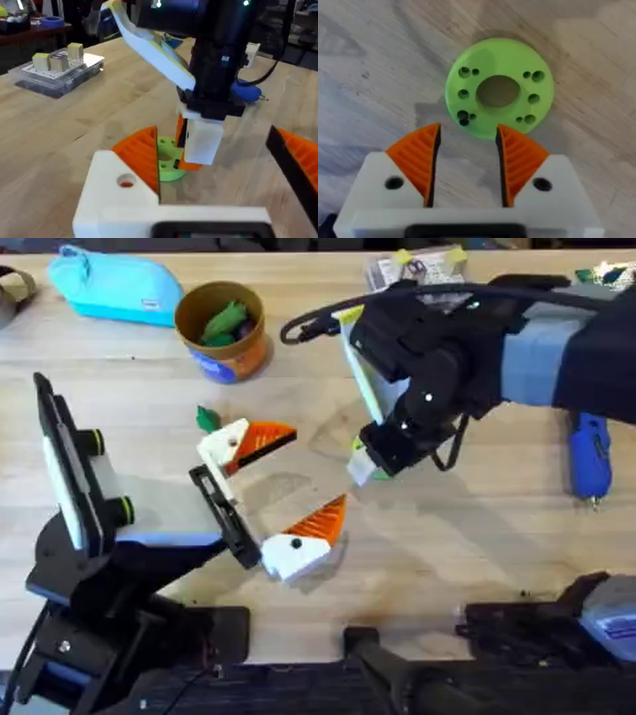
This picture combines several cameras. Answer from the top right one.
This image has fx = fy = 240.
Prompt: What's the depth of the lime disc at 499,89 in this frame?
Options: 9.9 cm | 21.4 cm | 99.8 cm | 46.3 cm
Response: 21.4 cm

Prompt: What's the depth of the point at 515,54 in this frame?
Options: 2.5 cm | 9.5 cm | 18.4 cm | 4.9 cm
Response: 18.4 cm

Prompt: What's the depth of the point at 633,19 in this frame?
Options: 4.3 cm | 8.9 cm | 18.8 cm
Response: 18.8 cm

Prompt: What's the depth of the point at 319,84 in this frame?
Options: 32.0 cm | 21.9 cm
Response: 21.9 cm

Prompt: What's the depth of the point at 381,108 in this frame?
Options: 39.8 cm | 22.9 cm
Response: 22.9 cm

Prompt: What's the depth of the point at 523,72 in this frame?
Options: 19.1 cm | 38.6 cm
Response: 19.1 cm

